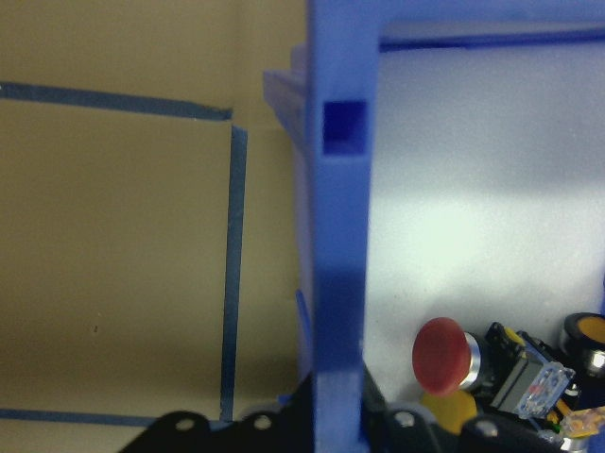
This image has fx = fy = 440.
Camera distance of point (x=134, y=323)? 310 millimetres
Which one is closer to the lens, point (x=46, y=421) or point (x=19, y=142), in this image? point (x=19, y=142)
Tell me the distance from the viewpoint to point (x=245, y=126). 270 millimetres
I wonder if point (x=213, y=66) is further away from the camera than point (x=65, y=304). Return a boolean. false
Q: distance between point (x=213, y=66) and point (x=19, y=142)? 128 millimetres
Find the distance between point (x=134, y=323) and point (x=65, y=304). 48 millimetres
